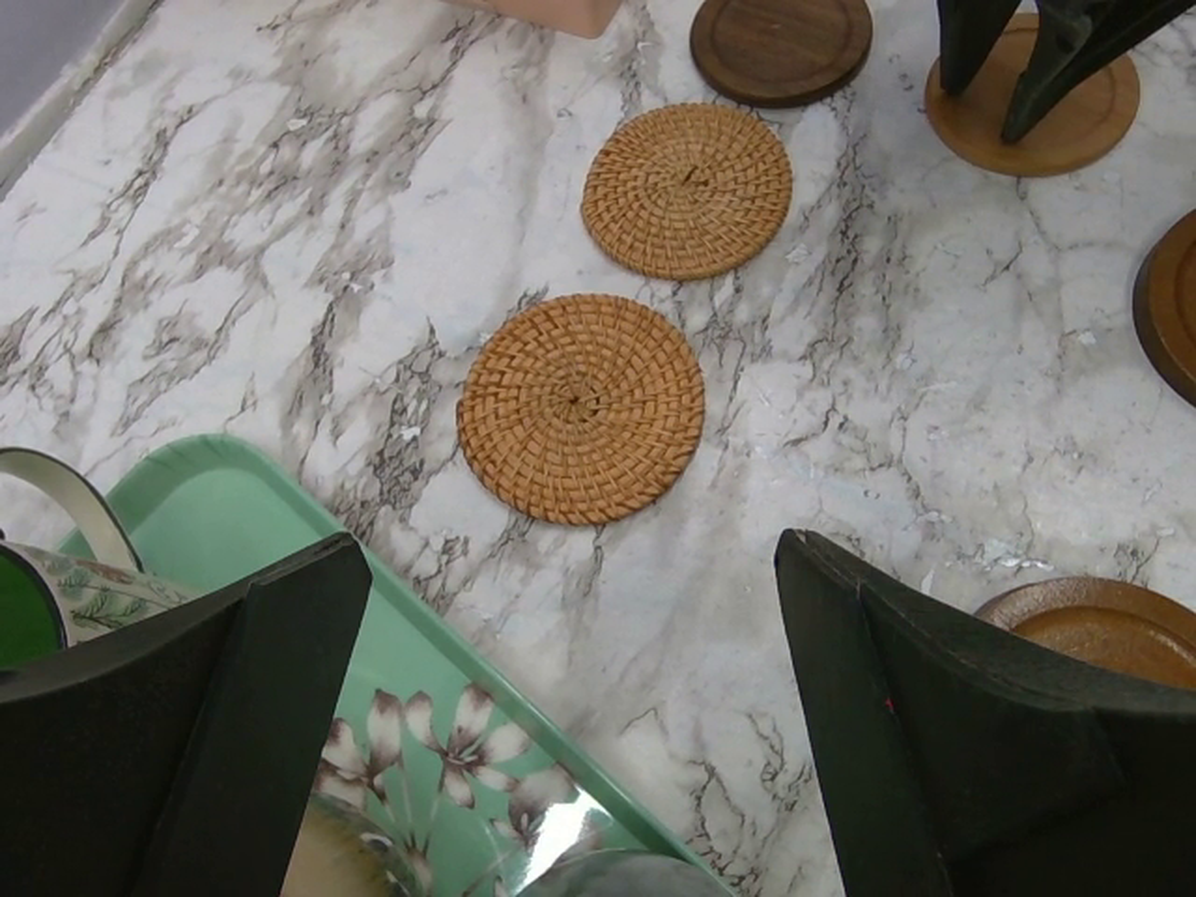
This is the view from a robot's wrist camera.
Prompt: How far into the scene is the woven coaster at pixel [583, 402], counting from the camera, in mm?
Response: 316 mm

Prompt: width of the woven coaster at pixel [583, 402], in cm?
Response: 10.7 cm

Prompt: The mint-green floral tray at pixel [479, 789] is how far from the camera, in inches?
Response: 10.7 in

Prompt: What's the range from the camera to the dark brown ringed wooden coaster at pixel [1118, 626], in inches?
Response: 10.0 in

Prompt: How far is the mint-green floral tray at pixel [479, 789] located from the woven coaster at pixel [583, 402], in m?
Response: 0.159 m

